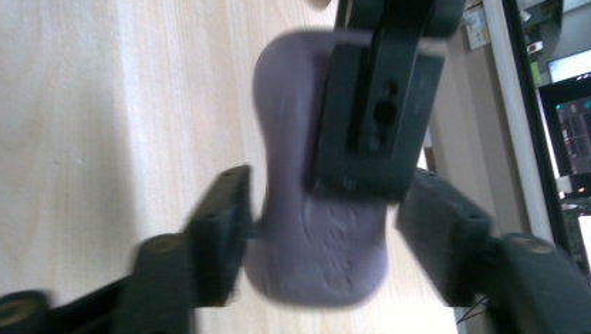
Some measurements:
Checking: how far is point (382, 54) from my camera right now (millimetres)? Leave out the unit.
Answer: 64
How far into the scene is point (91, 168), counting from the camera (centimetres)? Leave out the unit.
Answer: 15.2
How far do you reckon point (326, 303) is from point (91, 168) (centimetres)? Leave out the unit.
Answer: 13.3
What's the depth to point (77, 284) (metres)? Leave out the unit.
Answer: 0.141
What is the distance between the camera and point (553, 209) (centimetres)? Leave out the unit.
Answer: 67.0
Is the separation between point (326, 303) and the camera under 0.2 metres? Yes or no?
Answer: Yes
